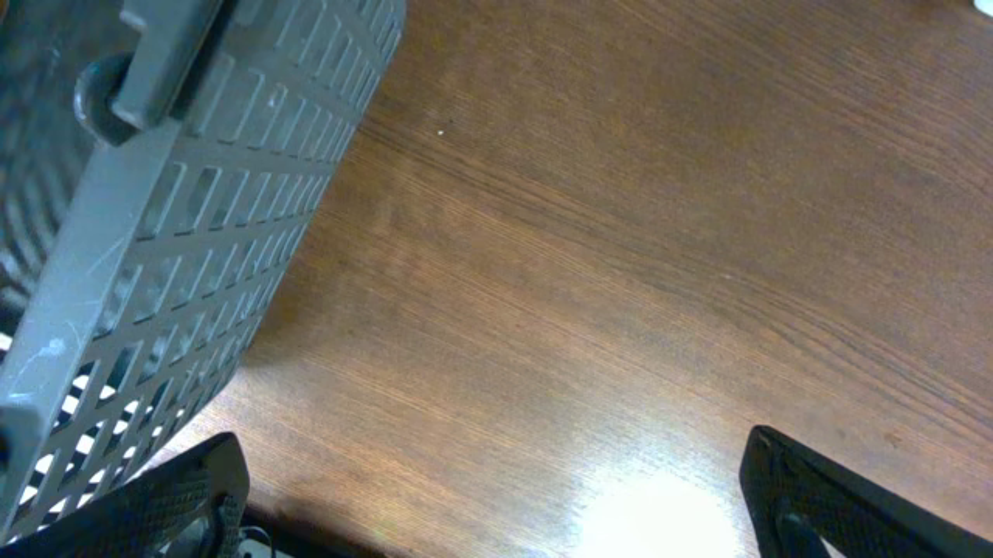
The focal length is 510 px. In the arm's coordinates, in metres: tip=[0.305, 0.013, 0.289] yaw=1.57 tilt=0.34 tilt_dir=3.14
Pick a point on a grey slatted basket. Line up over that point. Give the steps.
Grey slatted basket: pixel (194, 202)
Where the gripper would land: (497, 280)
Gap right in the picture: about -0.111 m
Gap up in the picture: about 0.051 m
Picture right, in the arm's axes = (cos(yaw), sin(yaw)) = (cos(1.57), sin(1.57)) = (0.001, 1.000)
Picture up, in the arm's axes = (-sin(yaw), cos(yaw)) = (-1.000, 0.001)
Move = gap right * picture right + gap up * picture up = -0.111 * (0.001, 1.000) + 0.051 * (-1.000, 0.001) = (-0.051, -0.111) m
New position = tip + move = (0.305, 0.013) + (-0.051, -0.111) = (0.254, -0.098) m
Length of the move = sqrt((-0.051)^2 + (-0.111)^2) = 0.122 m
Lined up before moving (within 0.02 m)? 0.122 >= 0.02, so no
